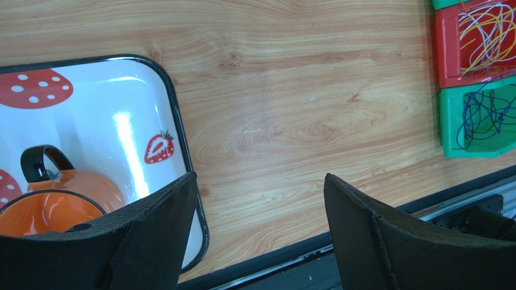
To center the gripper on the strawberry-print tray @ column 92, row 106, go left or right? Reply in plain English. -> Hmm, left.
Relative to where the hand is now, is the orange mug left or right? Reply in plain English. -> Looks like left.
How much does the wrist need to advance for the fingertips to be even with the strawberry-print tray? Reply in plain English. -> 13.1 centimetres from the fingertips.
